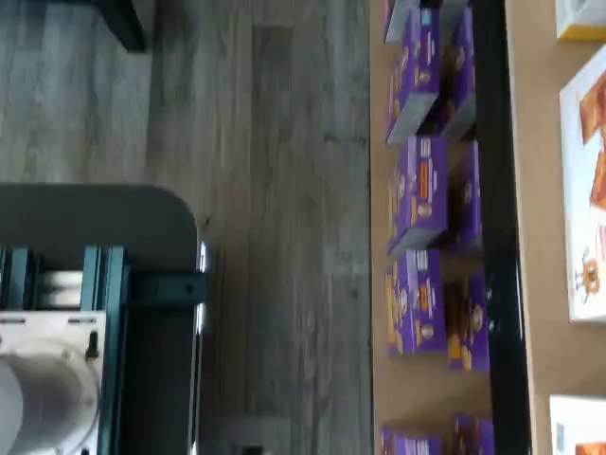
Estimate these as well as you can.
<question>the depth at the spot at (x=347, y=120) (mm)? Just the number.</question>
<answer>1126</answer>
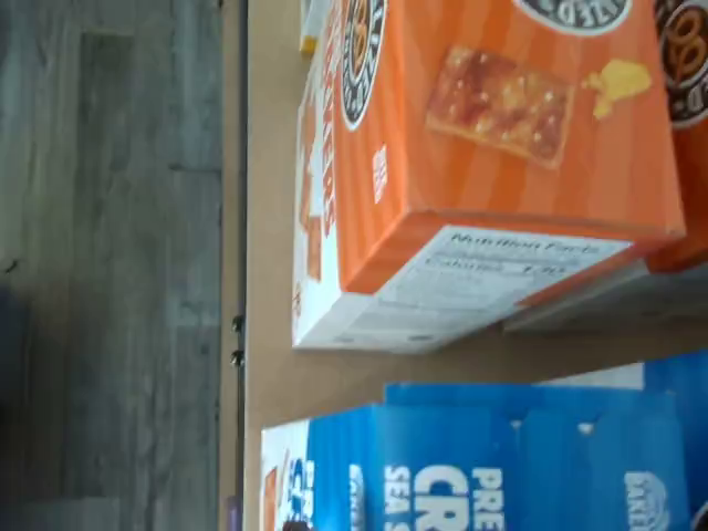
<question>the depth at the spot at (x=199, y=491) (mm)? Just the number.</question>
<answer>981</answer>
